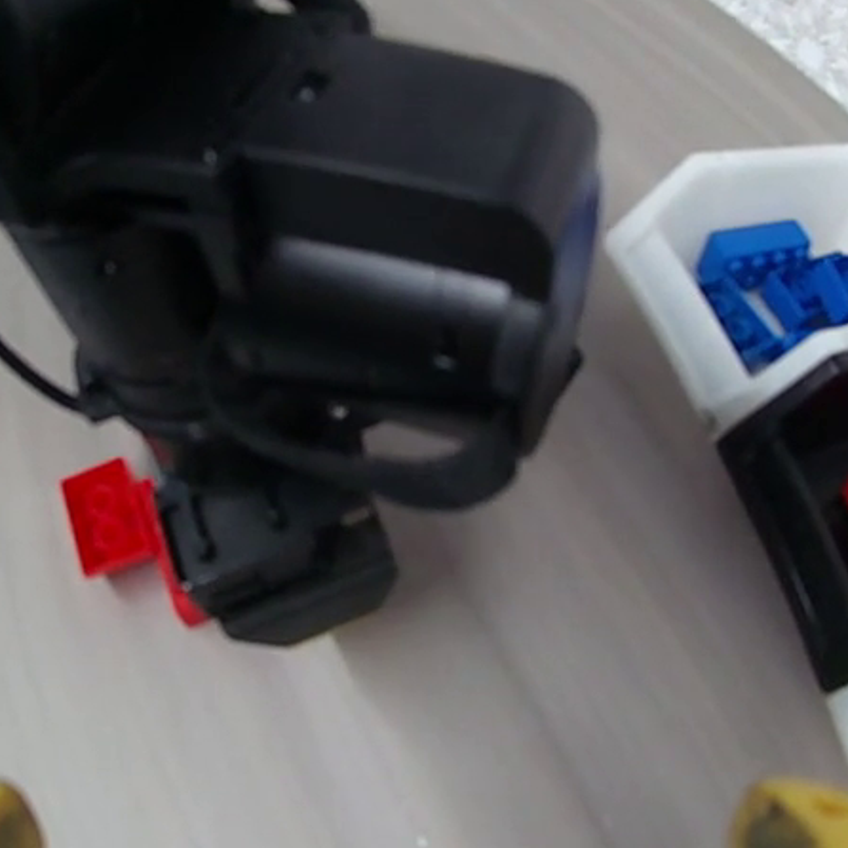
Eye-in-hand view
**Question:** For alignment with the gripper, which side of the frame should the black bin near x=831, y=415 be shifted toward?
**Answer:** left

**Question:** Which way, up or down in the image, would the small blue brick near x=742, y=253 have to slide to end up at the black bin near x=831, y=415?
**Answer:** down

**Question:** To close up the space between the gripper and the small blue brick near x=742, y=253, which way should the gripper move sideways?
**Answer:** right

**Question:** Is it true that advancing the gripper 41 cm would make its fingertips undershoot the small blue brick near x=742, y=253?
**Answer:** no

